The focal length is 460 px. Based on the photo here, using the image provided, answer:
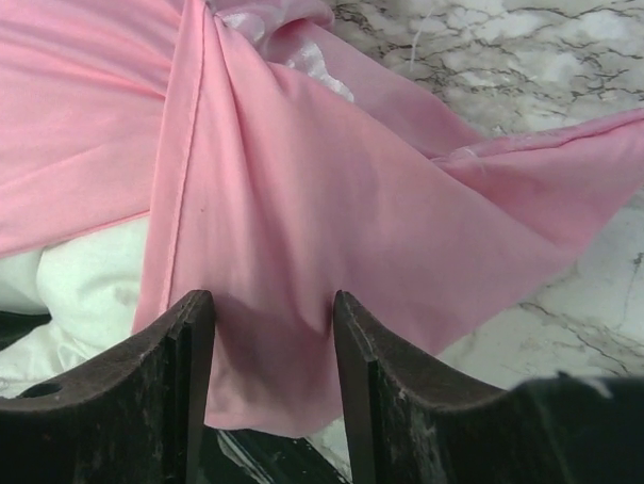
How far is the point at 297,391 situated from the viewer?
165 mm

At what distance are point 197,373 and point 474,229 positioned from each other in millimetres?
102

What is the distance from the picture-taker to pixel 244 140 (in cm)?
14.3

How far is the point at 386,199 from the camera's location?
0.153m

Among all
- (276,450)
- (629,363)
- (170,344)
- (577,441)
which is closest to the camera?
(577,441)

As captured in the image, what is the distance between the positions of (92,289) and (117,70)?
0.245 ft

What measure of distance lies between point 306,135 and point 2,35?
109mm

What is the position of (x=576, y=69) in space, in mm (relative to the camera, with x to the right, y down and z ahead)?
(138, -93, 259)

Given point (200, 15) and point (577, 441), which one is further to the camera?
point (200, 15)

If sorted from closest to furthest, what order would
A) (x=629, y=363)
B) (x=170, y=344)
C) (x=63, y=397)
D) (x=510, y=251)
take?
(x=63, y=397) → (x=170, y=344) → (x=510, y=251) → (x=629, y=363)

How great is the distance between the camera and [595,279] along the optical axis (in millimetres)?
263

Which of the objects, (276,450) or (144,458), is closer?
(144,458)

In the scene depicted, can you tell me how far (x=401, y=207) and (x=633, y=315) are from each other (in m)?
0.179

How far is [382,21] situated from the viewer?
1.033 feet

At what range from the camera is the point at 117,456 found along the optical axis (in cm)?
6.5

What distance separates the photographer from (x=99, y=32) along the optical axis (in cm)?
14.8

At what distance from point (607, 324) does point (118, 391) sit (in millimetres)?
269

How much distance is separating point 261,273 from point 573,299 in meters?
0.203

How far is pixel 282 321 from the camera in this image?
0.504 ft

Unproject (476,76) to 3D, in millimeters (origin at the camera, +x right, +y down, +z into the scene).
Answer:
(93, -100, 286)

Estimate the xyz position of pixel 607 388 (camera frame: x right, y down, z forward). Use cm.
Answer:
(2.1, 1.1, 3.5)

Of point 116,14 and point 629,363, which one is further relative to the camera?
point 629,363

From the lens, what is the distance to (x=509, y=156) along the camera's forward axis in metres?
0.159
